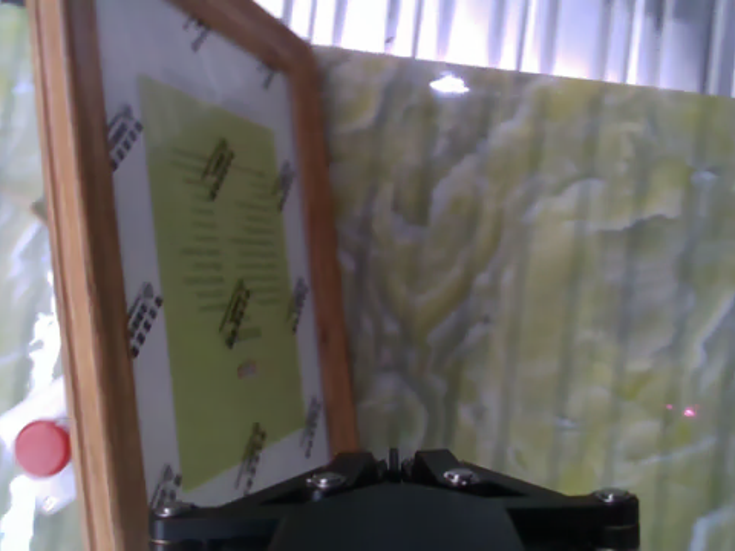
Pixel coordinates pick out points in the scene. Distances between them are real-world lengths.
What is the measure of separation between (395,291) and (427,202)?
2.83 inches

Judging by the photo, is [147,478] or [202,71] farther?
[202,71]

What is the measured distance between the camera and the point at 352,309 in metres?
0.519

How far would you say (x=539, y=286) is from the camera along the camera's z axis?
516mm

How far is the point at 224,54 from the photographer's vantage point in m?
0.395

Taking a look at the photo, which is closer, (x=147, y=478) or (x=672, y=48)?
(x=147, y=478)

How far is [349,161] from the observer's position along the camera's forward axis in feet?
1.721

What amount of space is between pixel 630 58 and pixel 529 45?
0.253 ft

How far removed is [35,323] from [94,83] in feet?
0.960

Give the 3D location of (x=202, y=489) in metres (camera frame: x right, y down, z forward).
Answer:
(-0.075, 0.098, 0.324)

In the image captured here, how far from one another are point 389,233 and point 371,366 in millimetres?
101

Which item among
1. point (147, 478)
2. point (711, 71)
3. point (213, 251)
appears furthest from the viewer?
point (711, 71)

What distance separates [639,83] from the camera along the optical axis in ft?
1.668

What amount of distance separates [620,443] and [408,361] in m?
0.166

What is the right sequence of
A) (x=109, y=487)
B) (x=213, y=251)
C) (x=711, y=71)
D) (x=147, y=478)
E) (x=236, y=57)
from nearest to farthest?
(x=109, y=487) < (x=147, y=478) < (x=213, y=251) < (x=236, y=57) < (x=711, y=71)

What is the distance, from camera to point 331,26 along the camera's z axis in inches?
20.87

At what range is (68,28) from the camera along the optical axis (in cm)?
25.3

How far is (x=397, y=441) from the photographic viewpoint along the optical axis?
51.7cm

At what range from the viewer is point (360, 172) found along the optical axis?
52.4 centimetres

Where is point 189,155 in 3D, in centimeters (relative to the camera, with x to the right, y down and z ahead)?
(-8.7, -5.9, 34.4)

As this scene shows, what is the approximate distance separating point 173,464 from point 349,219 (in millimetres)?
262

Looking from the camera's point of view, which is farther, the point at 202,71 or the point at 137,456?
the point at 202,71

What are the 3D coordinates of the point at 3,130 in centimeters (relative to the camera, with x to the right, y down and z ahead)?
(-25.9, -10.3, 51.1)
